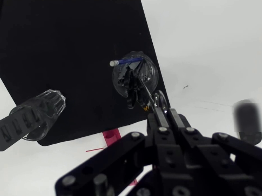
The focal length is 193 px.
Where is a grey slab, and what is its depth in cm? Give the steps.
Position in the image: (13, 129)
Edges: (5, 117), (20, 138)
Size in pixels = sqrt((20 - 5)^2 + (138 - 117)^2) = 26 px
Actual size: about 5.0 cm
Depth = focal length * actual size / size in pixels = 193 * 5.0 / 26 = 37.1 cm
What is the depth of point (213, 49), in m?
0.417
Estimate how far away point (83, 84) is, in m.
0.466
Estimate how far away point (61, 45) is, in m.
0.436
